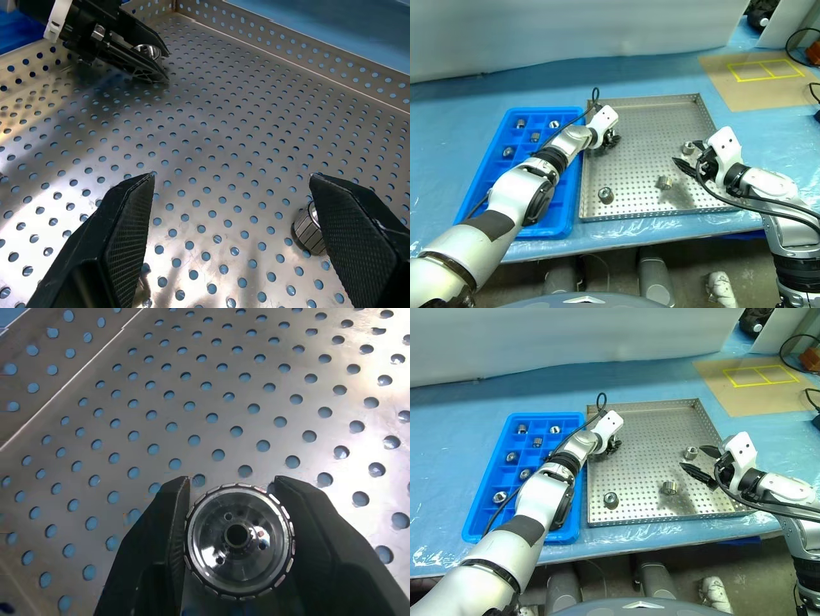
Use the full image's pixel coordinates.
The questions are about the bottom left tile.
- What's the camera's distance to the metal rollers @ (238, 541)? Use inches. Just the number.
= 3.3
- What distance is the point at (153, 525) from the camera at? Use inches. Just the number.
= 2.9
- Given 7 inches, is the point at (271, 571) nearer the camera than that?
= yes
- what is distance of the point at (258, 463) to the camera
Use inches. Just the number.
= 4.4
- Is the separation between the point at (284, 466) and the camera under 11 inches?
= yes
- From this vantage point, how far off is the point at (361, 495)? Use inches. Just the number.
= 3.9
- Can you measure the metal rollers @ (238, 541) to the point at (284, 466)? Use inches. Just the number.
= 1.7
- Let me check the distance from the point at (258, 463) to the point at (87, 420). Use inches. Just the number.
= 3.9
